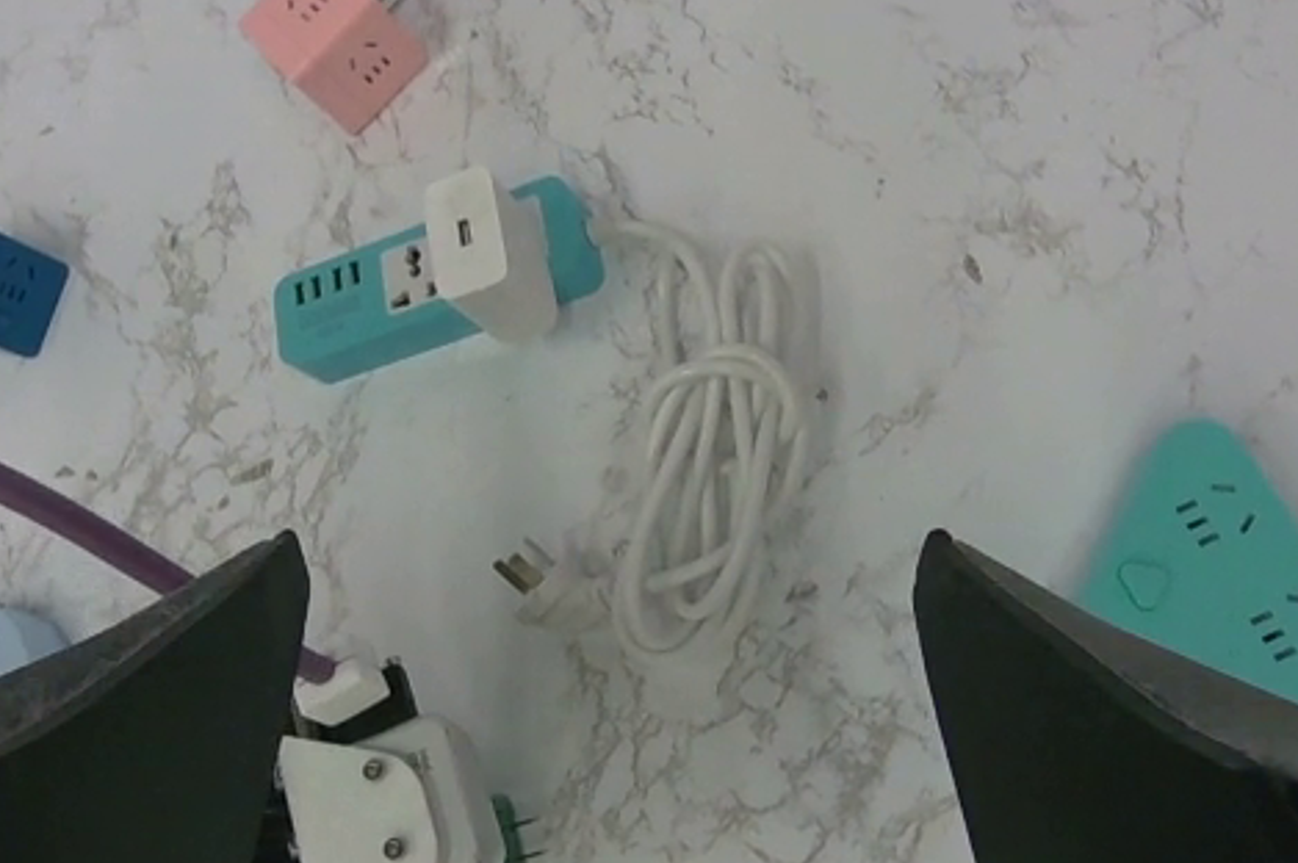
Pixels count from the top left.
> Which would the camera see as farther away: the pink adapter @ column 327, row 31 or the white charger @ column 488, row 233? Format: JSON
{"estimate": "pink adapter"}
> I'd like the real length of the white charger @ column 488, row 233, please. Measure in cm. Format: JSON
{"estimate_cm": 7.5}
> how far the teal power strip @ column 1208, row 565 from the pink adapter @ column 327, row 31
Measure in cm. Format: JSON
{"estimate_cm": 44.6}
